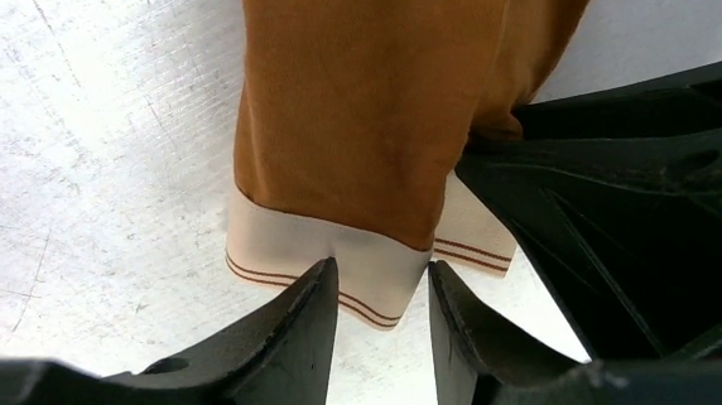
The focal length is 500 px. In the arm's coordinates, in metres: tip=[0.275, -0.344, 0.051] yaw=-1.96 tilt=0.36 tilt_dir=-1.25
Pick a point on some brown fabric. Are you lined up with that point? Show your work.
Brown fabric: pixel (405, 22)
Spot straight below the gripper: (382, 260)
Error right in the image ~ 0.008 m
Error up in the image ~ 0.070 m
Image right, in the arm's axes = (cos(yaw), sin(yaw)) = (cos(-1.96), sin(-1.96)) = (-0.379, -0.925)
Image up, in the arm's axes = (-sin(yaw), cos(yaw)) = (0.925, -0.379)
Move = error right * image right + error up * image up = 0.008 * (-0.379, -0.925) + 0.070 * (0.925, -0.379) = (0.062, -0.034) m
Target = tip + move = (0.275, -0.344) + (0.062, -0.034) = (0.337, -0.378) m
Distance to move = sqrt(0.062**2 + (-0.034)**2) = 0.071 m
Lined up (within 0.02 m)? 0.071 >= 0.02, so no
